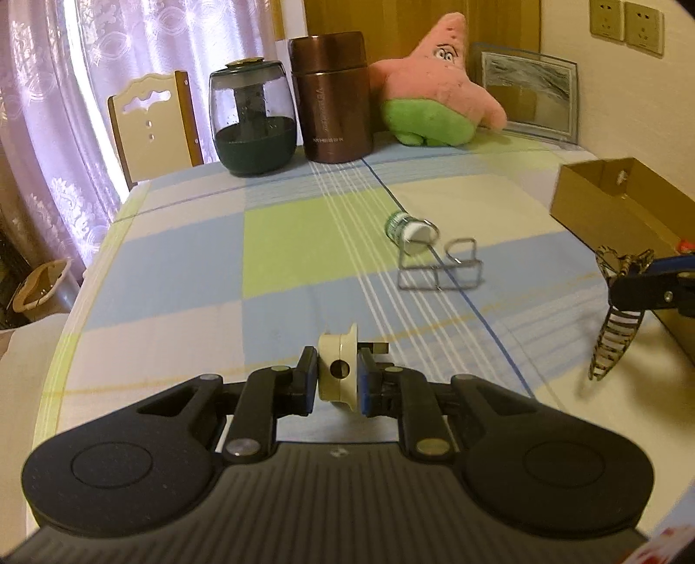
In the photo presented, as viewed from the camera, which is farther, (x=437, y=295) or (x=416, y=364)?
(x=437, y=295)

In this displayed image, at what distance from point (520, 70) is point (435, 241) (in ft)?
1.47

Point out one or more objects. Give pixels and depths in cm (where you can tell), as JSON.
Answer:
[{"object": "small white-capped bottle", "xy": [408, 228], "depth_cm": 27.8}, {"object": "cream plug", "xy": [337, 373], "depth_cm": 13.8}, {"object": "glass jar", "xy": [254, 126]}, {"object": "table", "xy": [174, 278], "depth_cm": 28.9}, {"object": "pink plush", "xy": [439, 91], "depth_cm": 39.0}, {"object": "wire stand", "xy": [439, 269]}]

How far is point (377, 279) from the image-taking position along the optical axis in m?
0.27

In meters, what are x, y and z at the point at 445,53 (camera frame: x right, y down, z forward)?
(0.170, -0.354, 0.407)

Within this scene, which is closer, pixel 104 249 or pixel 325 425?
pixel 325 425

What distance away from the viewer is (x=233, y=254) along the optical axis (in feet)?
1.01

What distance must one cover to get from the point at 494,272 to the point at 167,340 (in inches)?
11.01

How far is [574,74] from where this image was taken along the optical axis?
1.318 ft

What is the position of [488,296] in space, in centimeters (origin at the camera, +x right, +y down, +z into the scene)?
(12.0, 1.7, 24.1)

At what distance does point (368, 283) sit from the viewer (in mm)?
266

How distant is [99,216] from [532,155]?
66.07 inches

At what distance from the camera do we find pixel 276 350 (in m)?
0.22

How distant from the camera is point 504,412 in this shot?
73 mm

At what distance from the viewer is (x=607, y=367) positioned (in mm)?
130

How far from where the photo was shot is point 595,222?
24.7 centimetres

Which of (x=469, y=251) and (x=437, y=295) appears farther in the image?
(x=469, y=251)

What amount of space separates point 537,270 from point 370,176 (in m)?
0.24
